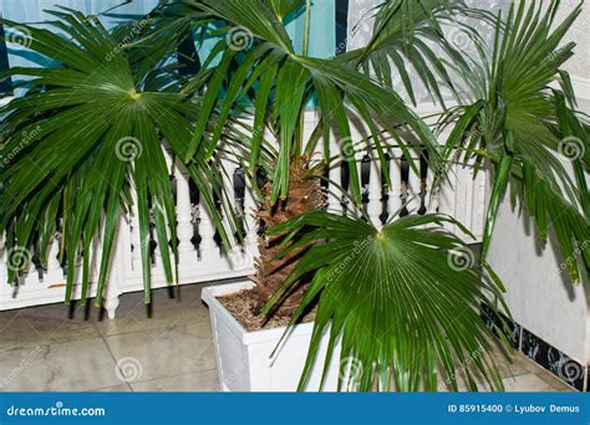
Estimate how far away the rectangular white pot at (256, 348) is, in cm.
223.2
